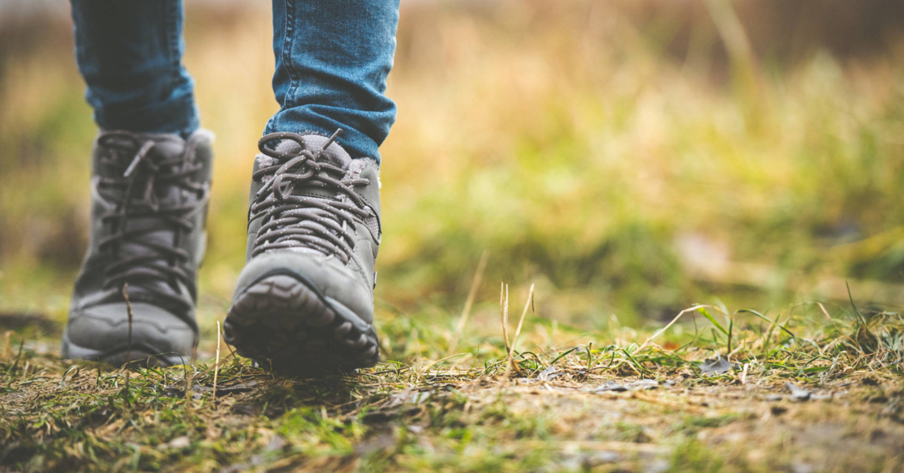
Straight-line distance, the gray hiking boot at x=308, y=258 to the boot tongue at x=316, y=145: ten centimetres.
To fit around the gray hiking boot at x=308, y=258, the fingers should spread nine centimetres.
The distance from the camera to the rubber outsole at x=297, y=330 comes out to forty-four centimetres.
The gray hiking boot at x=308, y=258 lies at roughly forty-five centimetres from the camera.
